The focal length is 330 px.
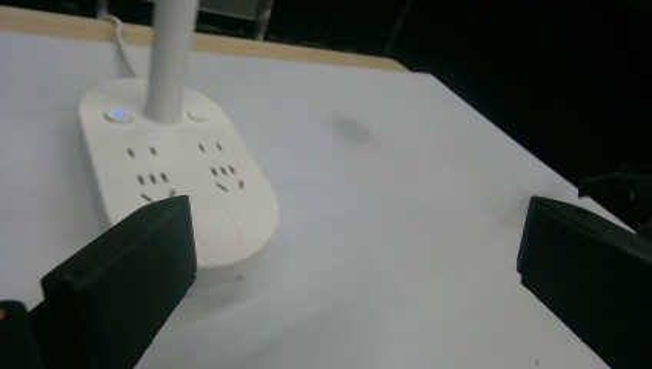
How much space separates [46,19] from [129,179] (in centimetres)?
30.3

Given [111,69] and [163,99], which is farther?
[111,69]

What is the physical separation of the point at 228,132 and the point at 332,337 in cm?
16.3

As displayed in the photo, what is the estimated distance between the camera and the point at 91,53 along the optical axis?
0.307 metres

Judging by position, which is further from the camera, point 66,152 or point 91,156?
point 66,152

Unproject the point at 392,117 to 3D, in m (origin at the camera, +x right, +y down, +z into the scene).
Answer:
(0.095, -0.096, 0.476)

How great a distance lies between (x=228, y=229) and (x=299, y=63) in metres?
0.350

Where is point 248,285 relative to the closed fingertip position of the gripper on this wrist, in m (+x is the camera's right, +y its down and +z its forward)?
(-0.059, 0.056, 0.097)

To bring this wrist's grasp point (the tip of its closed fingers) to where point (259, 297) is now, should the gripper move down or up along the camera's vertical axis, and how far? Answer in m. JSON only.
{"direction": "down", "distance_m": 0.063}

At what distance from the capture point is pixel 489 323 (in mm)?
268

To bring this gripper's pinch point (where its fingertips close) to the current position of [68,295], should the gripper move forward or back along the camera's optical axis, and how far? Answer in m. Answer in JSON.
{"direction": "back", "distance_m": 0.062}

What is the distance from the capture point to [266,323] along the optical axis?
198mm

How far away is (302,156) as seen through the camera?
32.8 centimetres

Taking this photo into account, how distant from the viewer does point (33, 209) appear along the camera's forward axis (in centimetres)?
18.9

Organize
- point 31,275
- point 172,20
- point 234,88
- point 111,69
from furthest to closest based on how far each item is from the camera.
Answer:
point 234,88
point 111,69
point 172,20
point 31,275

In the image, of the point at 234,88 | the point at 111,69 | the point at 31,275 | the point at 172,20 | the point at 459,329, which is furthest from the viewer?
the point at 234,88

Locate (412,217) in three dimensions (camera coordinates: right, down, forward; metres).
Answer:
(0.085, 0.032, 0.329)

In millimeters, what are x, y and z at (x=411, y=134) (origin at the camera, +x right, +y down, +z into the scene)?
(118, -70, 462)

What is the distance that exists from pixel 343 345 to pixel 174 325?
0.100 m

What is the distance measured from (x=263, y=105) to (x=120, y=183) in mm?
204

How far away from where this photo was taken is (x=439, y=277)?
283 mm

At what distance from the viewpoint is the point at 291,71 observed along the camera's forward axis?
0.453 m

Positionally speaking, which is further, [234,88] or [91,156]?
[234,88]

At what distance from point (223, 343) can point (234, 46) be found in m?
0.423

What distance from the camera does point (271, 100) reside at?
377 millimetres

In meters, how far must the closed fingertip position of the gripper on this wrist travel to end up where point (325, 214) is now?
0.171

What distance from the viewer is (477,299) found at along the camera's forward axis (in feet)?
0.927
